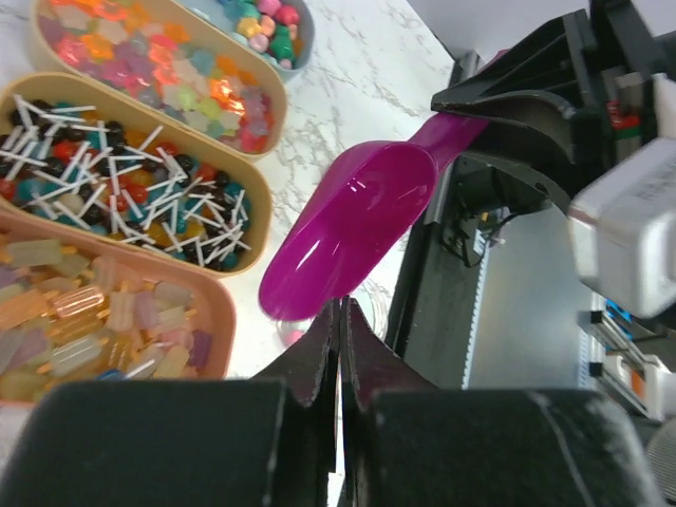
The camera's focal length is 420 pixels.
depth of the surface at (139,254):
282 mm
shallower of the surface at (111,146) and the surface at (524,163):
The surface at (524,163)
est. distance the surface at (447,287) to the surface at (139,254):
396 mm
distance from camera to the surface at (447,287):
559 mm
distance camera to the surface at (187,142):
321 mm
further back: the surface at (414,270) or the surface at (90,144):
The surface at (414,270)
